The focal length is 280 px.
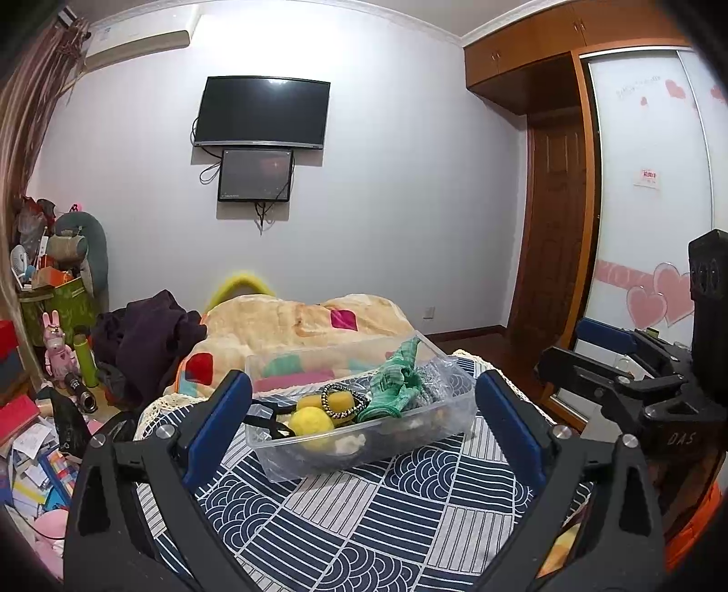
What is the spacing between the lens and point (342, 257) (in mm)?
1698

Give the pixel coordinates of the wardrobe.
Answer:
(646, 182)

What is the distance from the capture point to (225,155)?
1.22 metres

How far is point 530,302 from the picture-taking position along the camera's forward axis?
2.08 metres

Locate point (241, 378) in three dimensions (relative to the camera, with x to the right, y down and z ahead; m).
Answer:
(-0.051, 0.035, 0.105)

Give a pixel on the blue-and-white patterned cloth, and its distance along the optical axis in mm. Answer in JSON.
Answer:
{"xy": [364, 515], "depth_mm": 206}

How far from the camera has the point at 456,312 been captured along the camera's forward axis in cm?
216.9

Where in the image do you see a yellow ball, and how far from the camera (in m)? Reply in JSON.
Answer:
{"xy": [310, 421], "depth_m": 0.253}

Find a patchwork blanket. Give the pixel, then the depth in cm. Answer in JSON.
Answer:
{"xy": [291, 328], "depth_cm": 79.3}

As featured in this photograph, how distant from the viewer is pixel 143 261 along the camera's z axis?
1236 millimetres

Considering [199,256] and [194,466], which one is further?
[199,256]

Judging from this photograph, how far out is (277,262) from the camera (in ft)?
5.12

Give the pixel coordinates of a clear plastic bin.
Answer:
(364, 449)

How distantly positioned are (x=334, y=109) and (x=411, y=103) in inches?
21.93

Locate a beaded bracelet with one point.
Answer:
(345, 400)

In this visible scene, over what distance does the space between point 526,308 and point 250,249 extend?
7.134 ft

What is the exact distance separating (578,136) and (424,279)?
172.9 cm

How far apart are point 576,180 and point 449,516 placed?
228.4 centimetres

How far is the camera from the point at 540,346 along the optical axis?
193.4 cm

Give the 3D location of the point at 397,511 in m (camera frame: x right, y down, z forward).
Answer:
(0.032, 0.210, 0.210)

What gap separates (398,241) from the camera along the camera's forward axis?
5.931 ft

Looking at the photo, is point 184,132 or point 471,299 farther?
point 471,299

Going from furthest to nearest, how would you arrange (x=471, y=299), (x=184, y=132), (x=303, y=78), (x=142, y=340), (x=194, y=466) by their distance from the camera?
(x=471, y=299), (x=303, y=78), (x=184, y=132), (x=142, y=340), (x=194, y=466)
